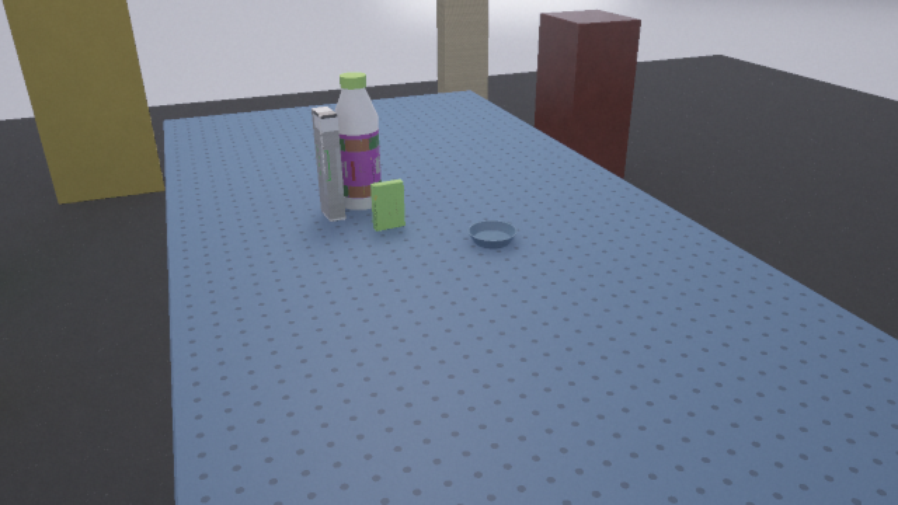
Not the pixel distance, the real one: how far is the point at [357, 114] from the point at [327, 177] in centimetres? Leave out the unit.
7.9

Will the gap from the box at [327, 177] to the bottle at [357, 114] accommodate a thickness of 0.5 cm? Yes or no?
yes

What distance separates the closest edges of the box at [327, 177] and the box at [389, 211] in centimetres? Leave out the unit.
4.4

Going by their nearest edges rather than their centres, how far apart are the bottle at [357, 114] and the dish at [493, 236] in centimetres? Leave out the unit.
14.0

